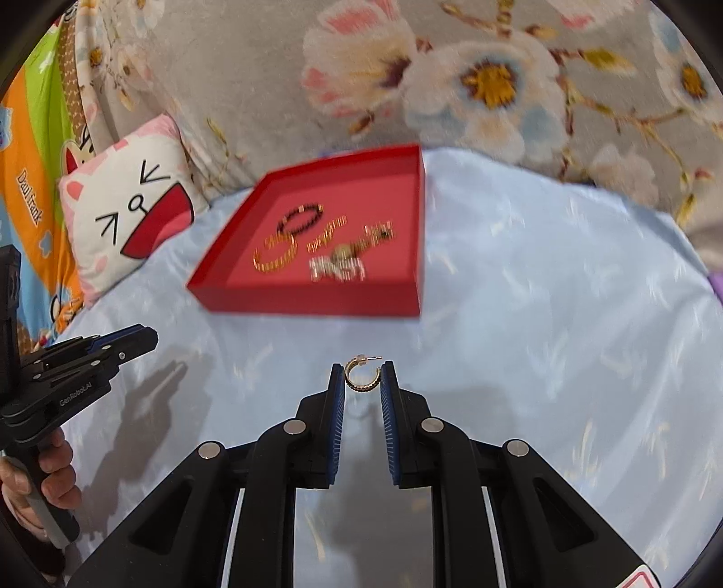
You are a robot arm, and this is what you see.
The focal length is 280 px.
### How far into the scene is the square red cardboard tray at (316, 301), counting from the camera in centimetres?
23.2 cm.

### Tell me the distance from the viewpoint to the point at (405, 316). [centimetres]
23.4 cm.

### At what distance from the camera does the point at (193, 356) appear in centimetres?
25.0 cm.

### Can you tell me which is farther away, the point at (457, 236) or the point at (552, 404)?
The point at (457, 236).

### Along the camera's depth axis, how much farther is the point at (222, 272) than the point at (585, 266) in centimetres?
10.9 cm.

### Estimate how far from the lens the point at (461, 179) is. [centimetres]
30.8 cm.

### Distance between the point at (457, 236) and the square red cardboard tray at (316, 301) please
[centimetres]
16.0 cm.

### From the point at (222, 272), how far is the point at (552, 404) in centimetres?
36.3 cm.

